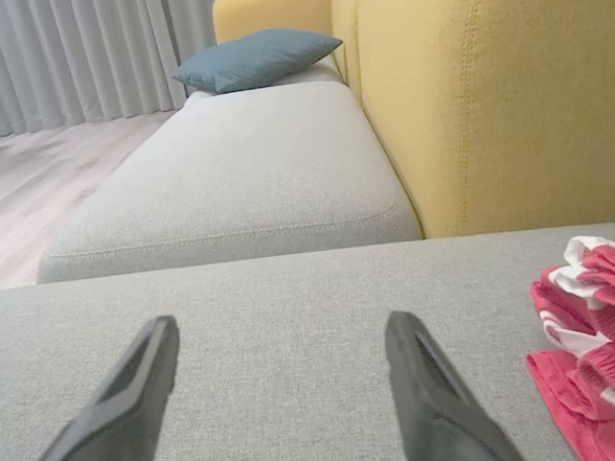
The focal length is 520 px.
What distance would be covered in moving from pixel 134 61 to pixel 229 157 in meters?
3.17

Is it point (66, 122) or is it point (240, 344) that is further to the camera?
point (66, 122)

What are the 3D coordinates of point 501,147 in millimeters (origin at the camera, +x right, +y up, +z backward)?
(210, 88, -589)

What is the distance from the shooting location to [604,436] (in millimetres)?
251

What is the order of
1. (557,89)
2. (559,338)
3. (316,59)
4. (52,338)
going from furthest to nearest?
(316,59)
(557,89)
(52,338)
(559,338)

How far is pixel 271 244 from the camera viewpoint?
2.242 feet

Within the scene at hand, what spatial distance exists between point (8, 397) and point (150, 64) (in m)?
3.70

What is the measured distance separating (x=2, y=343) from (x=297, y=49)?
1.53m

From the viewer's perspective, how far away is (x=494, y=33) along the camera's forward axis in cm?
55.2

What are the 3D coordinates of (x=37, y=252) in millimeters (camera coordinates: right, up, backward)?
(-883, -70, -1631)

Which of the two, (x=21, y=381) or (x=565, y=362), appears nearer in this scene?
(x=565, y=362)

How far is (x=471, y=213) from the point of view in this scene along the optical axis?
0.63m

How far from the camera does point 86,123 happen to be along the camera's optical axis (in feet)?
12.38

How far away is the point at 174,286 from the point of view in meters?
0.48

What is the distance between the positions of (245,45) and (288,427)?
1750mm

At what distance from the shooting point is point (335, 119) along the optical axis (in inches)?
44.30

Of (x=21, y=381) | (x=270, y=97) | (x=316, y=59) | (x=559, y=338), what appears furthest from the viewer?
(x=316, y=59)

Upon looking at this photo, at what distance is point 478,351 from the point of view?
1.085 ft

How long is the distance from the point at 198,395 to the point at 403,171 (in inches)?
23.97

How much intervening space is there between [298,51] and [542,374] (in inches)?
63.86

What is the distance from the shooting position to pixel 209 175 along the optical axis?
0.83 metres

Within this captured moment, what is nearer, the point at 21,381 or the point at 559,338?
the point at 559,338

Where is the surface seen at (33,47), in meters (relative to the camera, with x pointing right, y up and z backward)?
(-1.923, 1.286, -3.641)
